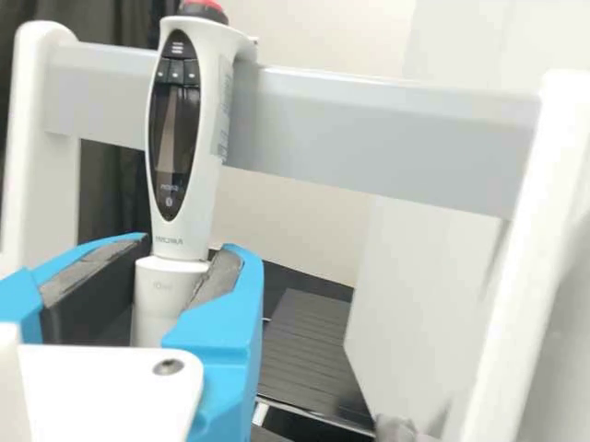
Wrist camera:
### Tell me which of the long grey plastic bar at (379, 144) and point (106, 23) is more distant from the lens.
point (106, 23)

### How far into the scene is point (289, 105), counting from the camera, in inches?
7.4

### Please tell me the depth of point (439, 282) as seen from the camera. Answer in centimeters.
30.8

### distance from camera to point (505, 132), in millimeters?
164

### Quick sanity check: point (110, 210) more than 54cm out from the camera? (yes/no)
Yes.

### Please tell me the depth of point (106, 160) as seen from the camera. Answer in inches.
42.6

